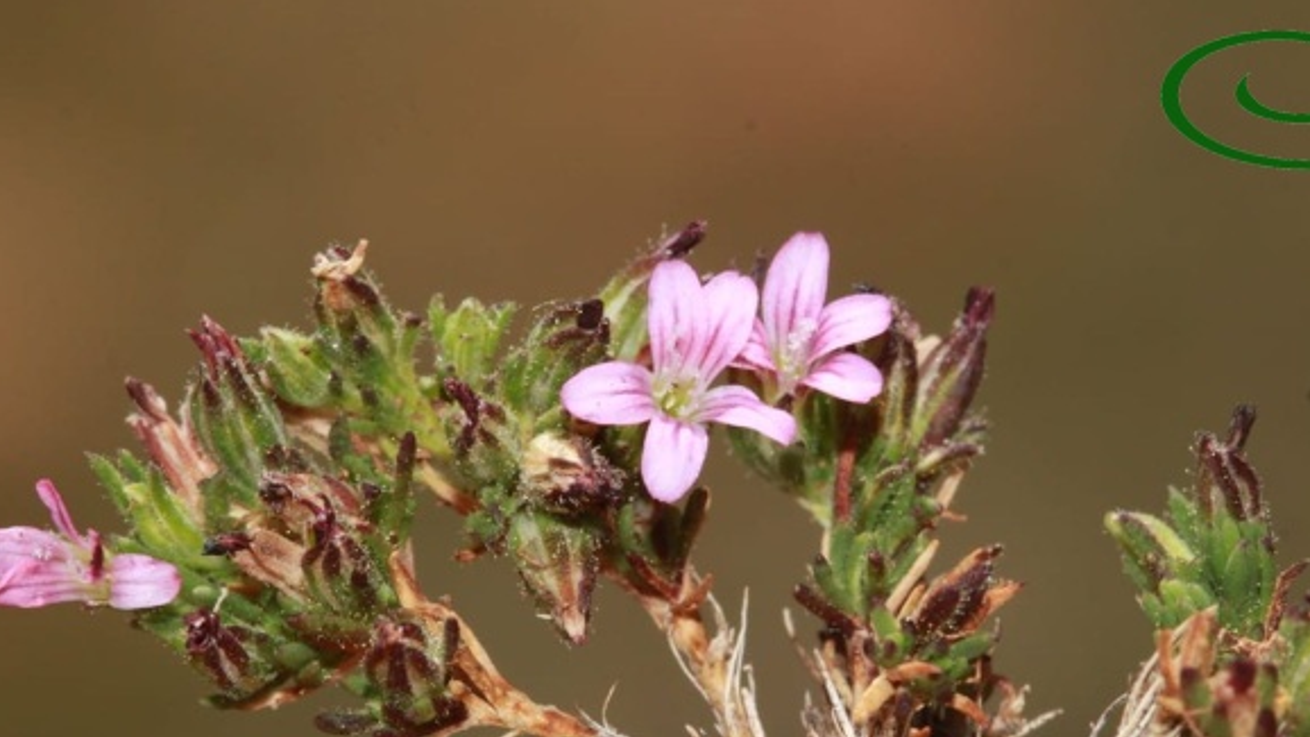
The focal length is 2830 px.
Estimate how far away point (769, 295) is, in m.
0.091
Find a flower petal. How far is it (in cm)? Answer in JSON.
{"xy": [39, 586], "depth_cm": 9.0}
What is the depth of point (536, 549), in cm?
9.0
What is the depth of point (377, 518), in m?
0.089
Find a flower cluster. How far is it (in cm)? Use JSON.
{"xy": [730, 343], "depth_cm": 9.0}
